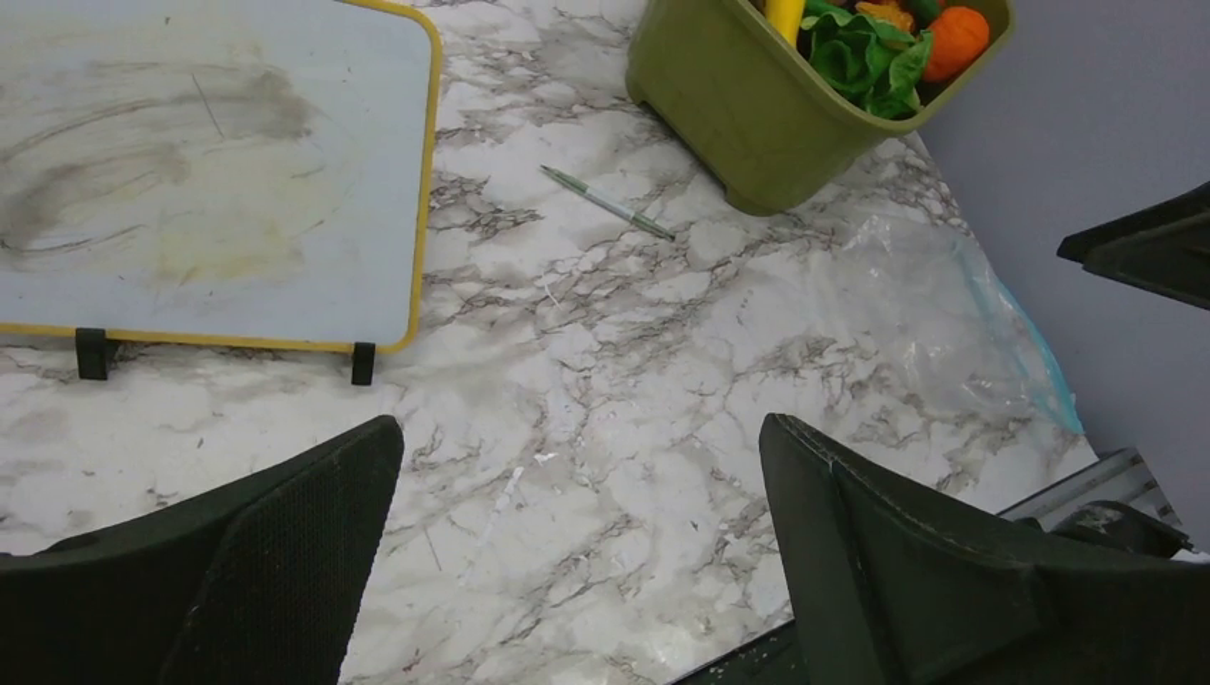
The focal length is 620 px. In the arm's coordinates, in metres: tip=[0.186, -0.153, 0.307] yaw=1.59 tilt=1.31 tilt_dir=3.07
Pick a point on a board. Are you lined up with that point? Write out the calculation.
Board: at (214, 157)
Spot straight below the gripper: (439, 554)
Error right in the picture: about -0.156 m
Error up in the picture: about 0.196 m
Picture right, in the arm's axes = (cos(yaw), sin(yaw)) = (cos(1.59), sin(1.59)) = (-0.019, 1.000)
Picture up, in the arm's axes = (-sin(yaw), cos(yaw)) = (-1.000, -0.019)
Move = error right * picture right + error up * picture up = -0.156 * (-0.019, 1.000) + 0.196 * (-1.000, -0.019) = (-0.193, -0.160) m
Target = tip + move = (0.186, -0.153) + (-0.193, -0.160) = (-0.007, -0.313) m
Length of the move = sqrt((-0.193)^2 + (-0.160)^2) = 0.251 m
Lined up (within 0.02 m)? 0.251 >= 0.02, so no
